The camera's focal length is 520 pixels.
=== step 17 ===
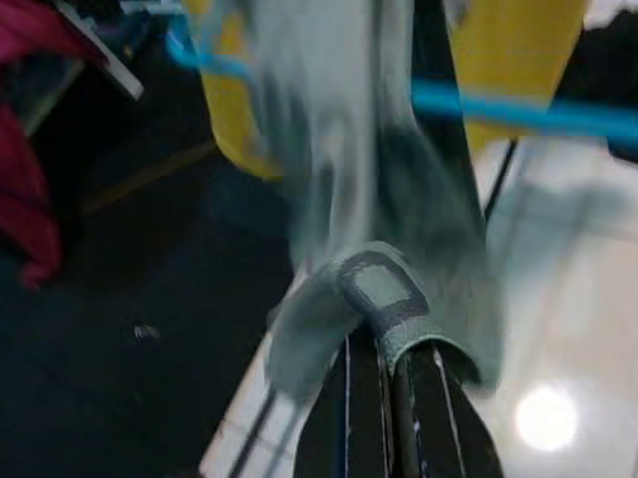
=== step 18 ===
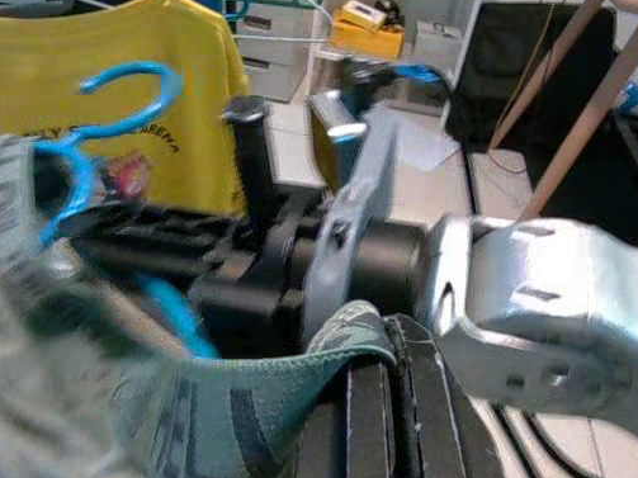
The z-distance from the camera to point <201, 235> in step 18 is 19 centimetres.
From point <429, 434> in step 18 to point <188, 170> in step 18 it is 49 centimetres.
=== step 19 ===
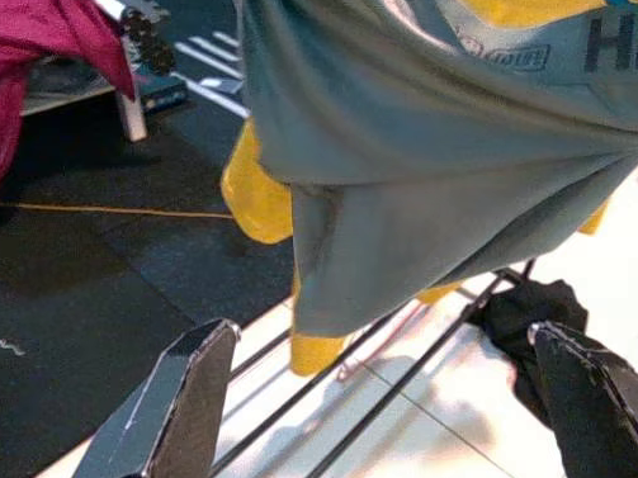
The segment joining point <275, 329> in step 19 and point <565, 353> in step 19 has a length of 101 centimetres.
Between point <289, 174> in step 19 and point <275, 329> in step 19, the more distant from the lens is point <275, 329> in step 19.
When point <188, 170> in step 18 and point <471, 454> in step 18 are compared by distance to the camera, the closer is point <471, 454> in step 18.
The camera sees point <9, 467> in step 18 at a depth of 18 centimetres.
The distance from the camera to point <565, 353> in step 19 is 10 centimetres.
